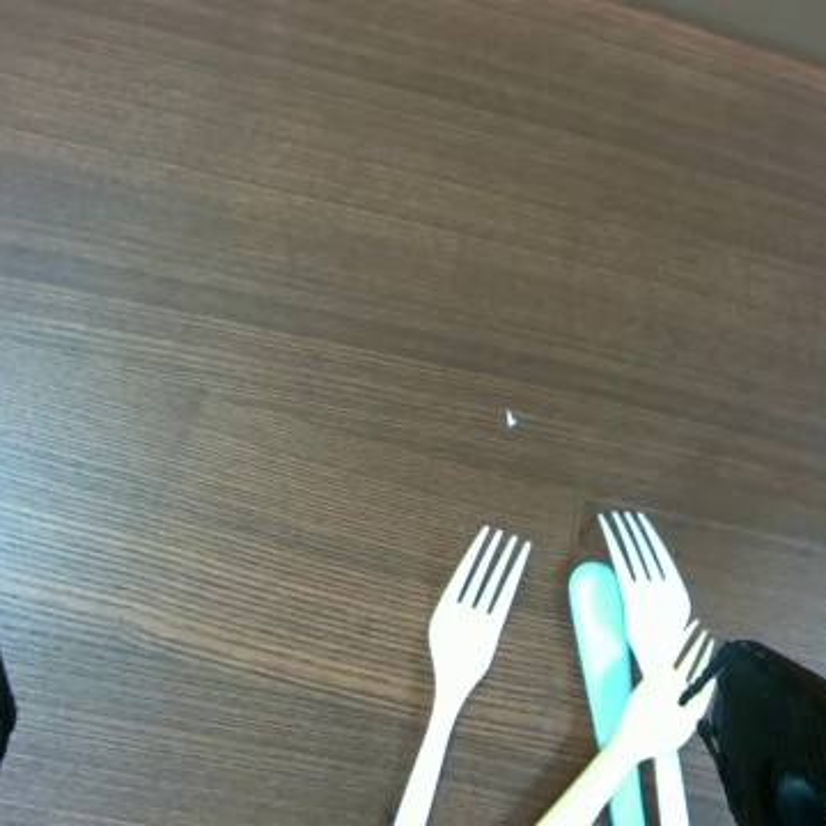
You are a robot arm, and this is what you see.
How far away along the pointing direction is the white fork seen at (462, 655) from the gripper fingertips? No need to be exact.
Close to 6 in.

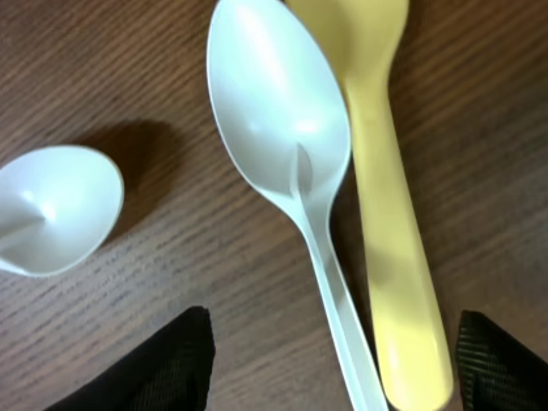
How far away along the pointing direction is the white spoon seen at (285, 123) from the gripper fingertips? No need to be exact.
Close to 2 in.

